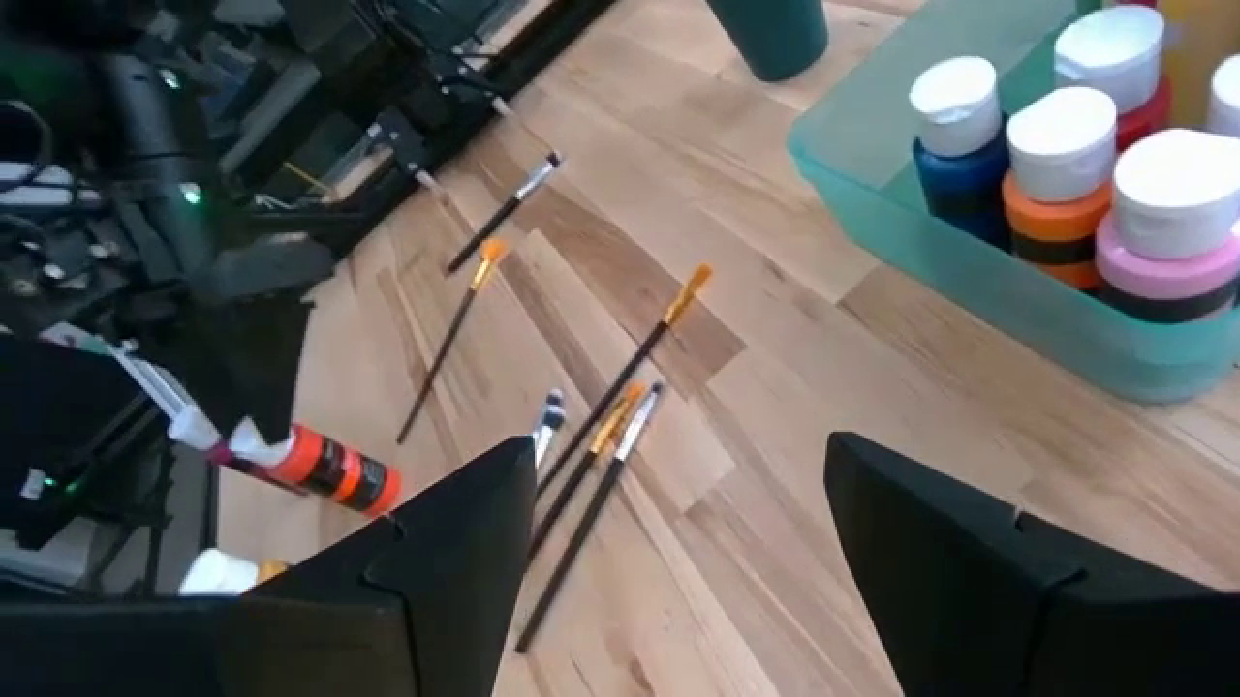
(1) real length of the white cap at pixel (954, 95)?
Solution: 1.3 inches
